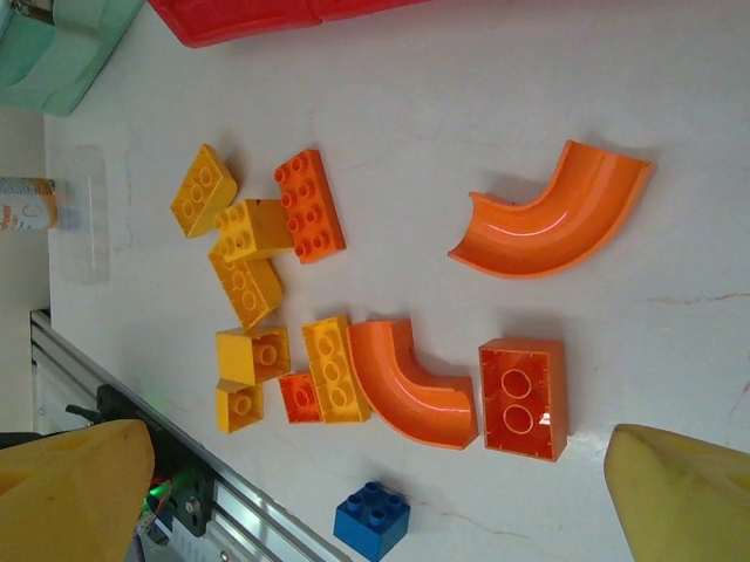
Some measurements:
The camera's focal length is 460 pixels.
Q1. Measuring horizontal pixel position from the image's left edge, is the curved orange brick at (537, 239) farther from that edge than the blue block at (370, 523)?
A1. yes

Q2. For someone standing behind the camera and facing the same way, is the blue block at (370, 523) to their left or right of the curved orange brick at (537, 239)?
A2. left

